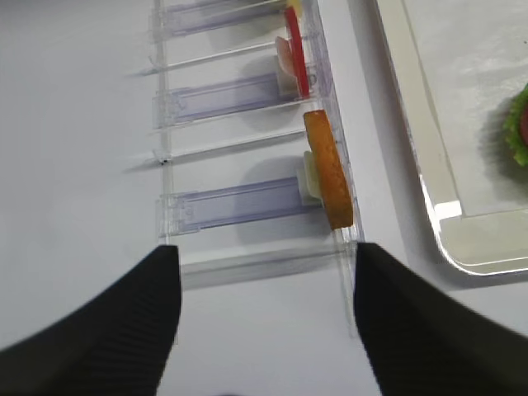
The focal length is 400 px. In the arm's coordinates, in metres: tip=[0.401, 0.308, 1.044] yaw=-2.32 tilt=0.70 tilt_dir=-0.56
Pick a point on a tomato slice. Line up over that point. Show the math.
Tomato slice: at (297, 58)
Where the gripper would land: (308, 295)
Gap right in the picture ≈ 0.002 m
Gap up in the picture ≈ 0.196 m
Picture right, in the arm's axes = (cos(yaw), sin(yaw)) = (cos(-2.32), sin(-2.32)) = (-0.681, -0.732)
Picture up, in the arm's axes = (-sin(yaw), cos(yaw)) = (0.732, -0.681)
Move = gap right * picture right + gap up * picture up = 0.002 * (-0.681, -0.732) + 0.196 * (0.732, -0.681) = (0.142, -0.135) m
Goal = tip + move = (0.401, 0.308) + (0.142, -0.135) = (0.543, 0.173) m
Length of the move = sqrt(0.142^2 + (-0.135)^2) = 0.196 m
Already lined up (within 0.02 m)? 0.196 >= 0.02, so no
